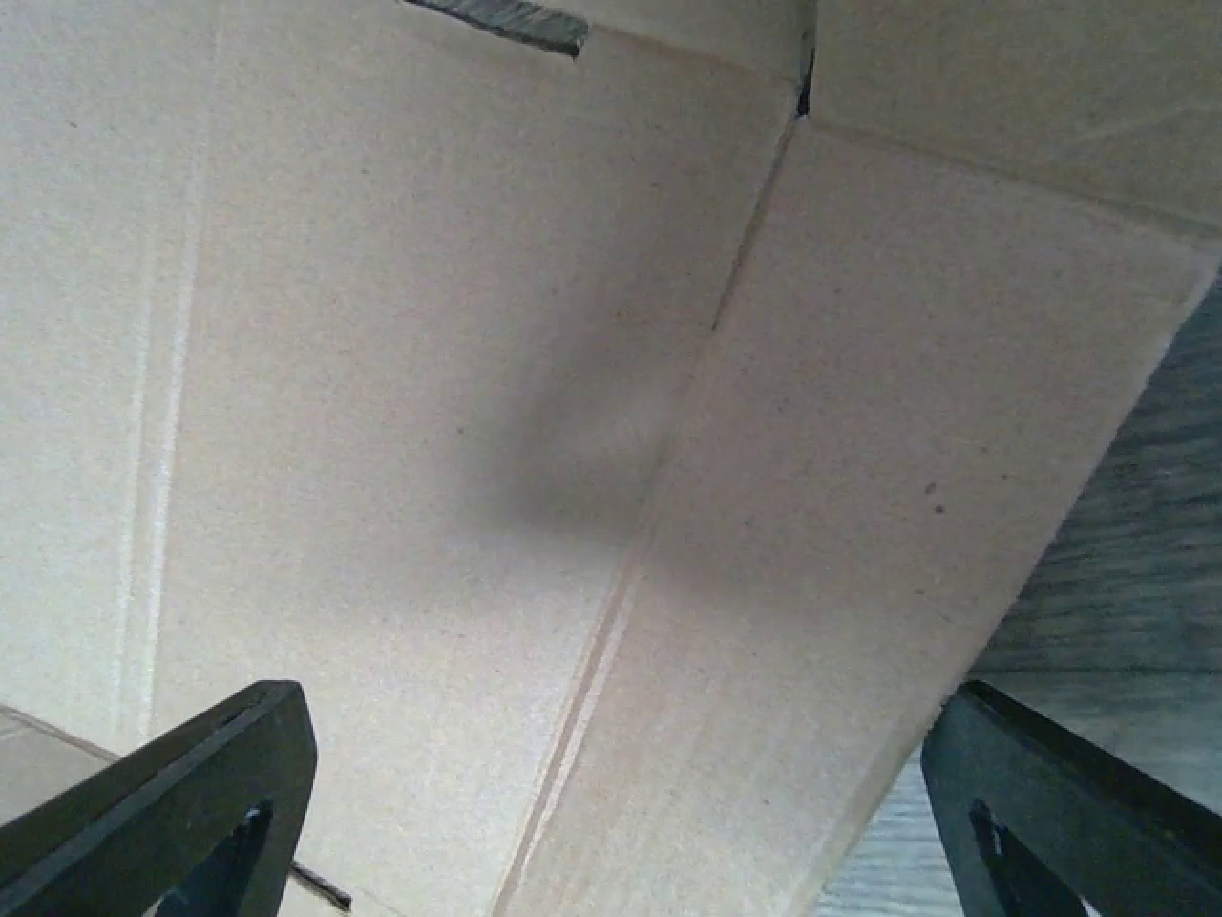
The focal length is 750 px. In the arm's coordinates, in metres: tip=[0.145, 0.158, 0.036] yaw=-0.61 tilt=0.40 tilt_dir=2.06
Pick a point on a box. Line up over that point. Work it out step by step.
Box: pixel (617, 411)
Going straight down, the gripper lands at: (670, 646)
Error right in the image: about -0.009 m
Error up in the image: about 0.037 m
Image right, in the arm's axes = (cos(yaw), sin(yaw)) = (cos(-0.61), sin(-0.61)) = (0.820, -0.573)
Image up, in the arm's axes = (-sin(yaw), cos(yaw)) = (0.573, 0.820)
Move = error right * image right + error up * image up = -0.009 * (0.820, -0.573) + 0.037 * (0.573, 0.820) = (0.014, 0.035) m
New position = tip + move = (0.145, 0.158) + (0.014, 0.035) = (0.159, 0.193) m
Length of the move = sqrt(0.014^2 + 0.035^2) = 0.038 m
Lined up before the move (within 0.02 m)? 0.038 >= 0.02, so no
